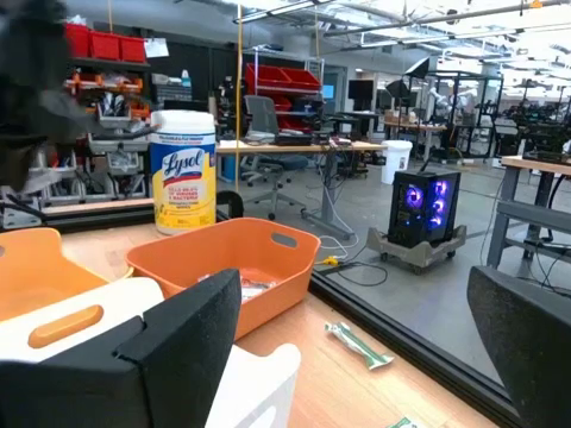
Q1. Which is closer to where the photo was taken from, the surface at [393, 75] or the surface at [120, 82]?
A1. The surface at [120, 82]

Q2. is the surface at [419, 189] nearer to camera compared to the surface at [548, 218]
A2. No

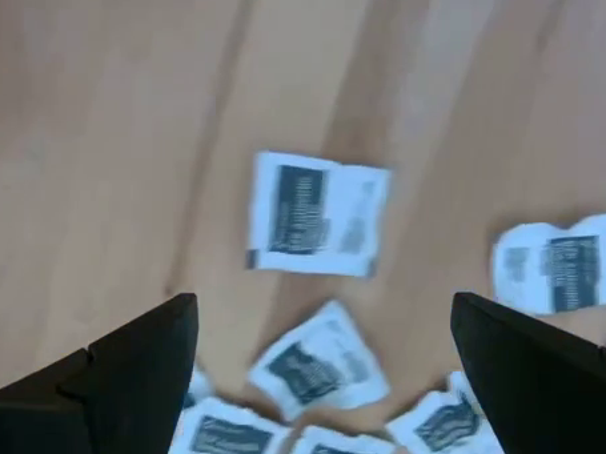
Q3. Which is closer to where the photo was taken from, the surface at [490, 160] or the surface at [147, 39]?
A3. The surface at [147, 39]

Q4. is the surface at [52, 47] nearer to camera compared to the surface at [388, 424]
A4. Yes

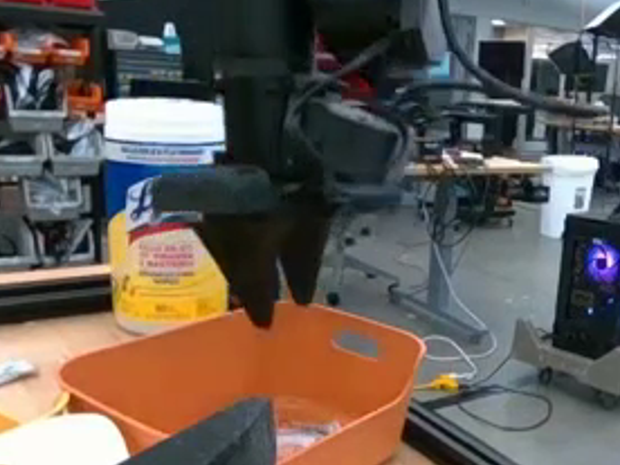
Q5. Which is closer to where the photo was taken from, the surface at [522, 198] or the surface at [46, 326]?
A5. The surface at [46, 326]

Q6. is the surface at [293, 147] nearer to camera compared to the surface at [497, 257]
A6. Yes

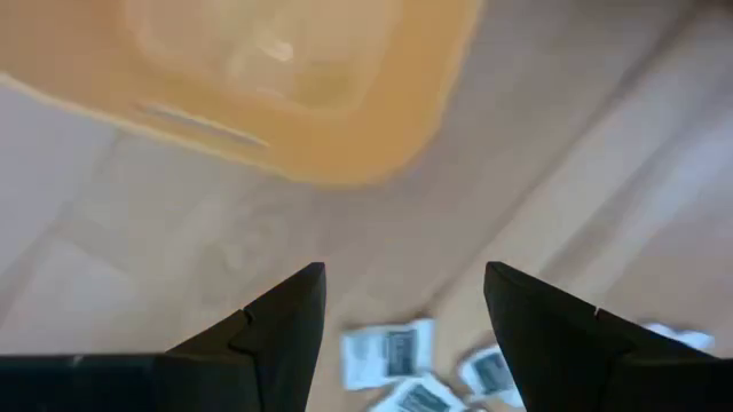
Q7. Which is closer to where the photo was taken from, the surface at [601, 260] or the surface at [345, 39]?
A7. The surface at [345, 39]

